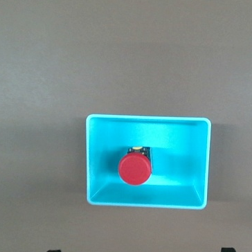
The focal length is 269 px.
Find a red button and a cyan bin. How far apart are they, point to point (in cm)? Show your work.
Red button: at (133, 169), depth ≈ 30.8 cm
Cyan bin: at (148, 118), depth ≈ 30.8 cm
Offset in the image plane ≈ 6.1 cm
Depth offset = 30.8 - 30.8 = 0.0 cm
Straight-line distance = √(offset in the image plane² + depth offset²) = √(6.1² + 0.0²) = 6.1 cm
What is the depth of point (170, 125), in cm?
37.6
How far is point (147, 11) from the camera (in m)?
0.36
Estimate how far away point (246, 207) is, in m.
0.39
